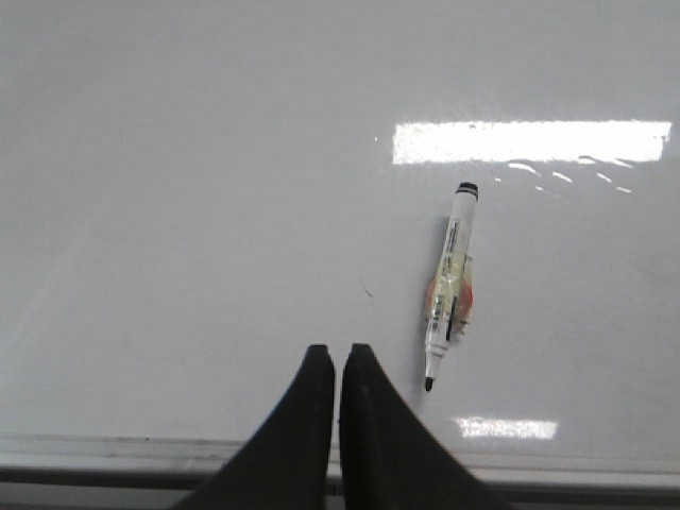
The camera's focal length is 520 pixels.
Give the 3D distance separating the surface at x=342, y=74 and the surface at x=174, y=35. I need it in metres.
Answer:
0.146 m
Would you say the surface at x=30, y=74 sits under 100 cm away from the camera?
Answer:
Yes
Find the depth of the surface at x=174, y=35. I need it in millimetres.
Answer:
442 mm
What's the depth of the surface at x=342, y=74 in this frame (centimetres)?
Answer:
42.9 cm
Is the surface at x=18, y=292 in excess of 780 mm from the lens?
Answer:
No
